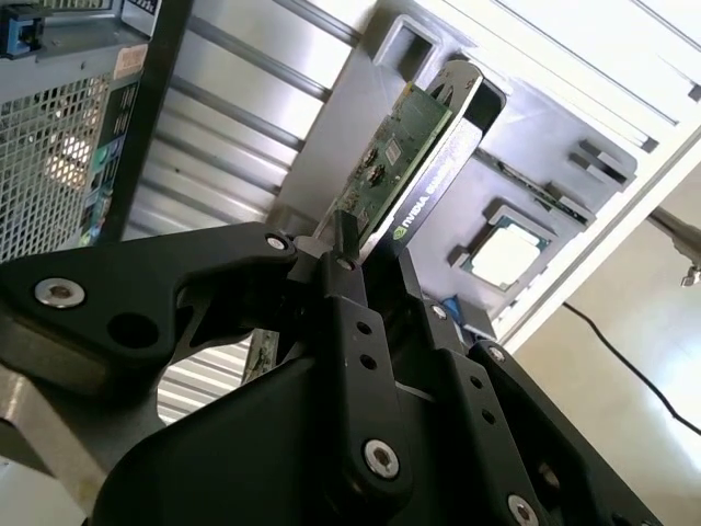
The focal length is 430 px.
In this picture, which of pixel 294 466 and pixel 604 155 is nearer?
pixel 294 466

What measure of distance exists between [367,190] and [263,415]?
9.3 cm

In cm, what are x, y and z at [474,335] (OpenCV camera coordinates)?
(10.0, 5.9, 34.6)

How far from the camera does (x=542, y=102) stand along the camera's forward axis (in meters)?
0.287

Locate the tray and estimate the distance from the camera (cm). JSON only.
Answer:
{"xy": [471, 202], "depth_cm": 32.3}

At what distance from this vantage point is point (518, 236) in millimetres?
322

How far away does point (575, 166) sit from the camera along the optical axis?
0.308 m

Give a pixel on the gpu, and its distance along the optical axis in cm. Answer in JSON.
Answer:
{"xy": [400, 153], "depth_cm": 13.5}

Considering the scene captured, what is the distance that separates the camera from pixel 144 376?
0.208 ft

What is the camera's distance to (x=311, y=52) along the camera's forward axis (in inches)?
10.82

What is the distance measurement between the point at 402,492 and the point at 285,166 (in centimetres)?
28.1

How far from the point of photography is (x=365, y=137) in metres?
0.301

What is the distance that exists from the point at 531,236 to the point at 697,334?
1686 mm

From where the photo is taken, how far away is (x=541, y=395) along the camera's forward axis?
0.103 meters

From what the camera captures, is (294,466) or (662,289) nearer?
(294,466)

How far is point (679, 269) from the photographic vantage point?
140.2 centimetres

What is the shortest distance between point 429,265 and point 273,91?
0.176m

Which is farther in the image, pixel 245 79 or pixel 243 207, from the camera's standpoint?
pixel 243 207

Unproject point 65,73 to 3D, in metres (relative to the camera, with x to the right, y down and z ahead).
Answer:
(-0.122, -0.081, 0.184)
